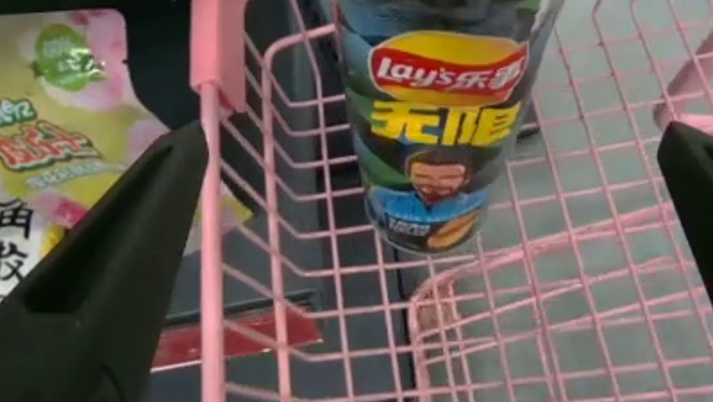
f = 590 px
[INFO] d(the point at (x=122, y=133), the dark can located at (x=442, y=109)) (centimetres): 21.3
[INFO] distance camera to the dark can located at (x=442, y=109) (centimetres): 18.0
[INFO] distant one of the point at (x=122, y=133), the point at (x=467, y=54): point at (x=122, y=133)
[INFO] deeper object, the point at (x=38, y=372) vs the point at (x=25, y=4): point at (x=25, y=4)
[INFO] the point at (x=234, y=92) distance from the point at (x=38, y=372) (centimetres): 18.9
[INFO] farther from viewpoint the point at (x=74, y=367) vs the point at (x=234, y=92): point at (x=234, y=92)
